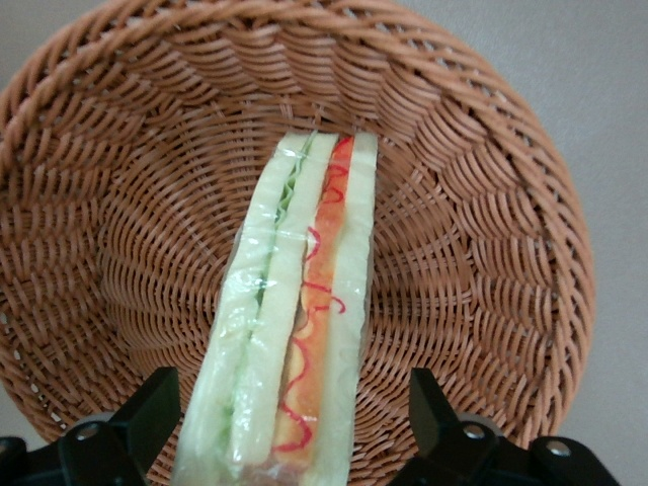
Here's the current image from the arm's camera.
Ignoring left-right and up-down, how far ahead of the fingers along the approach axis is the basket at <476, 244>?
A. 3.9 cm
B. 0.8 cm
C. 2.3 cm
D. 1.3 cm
A
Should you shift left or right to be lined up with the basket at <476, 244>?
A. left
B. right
B
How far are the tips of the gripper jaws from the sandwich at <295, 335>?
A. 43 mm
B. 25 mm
A
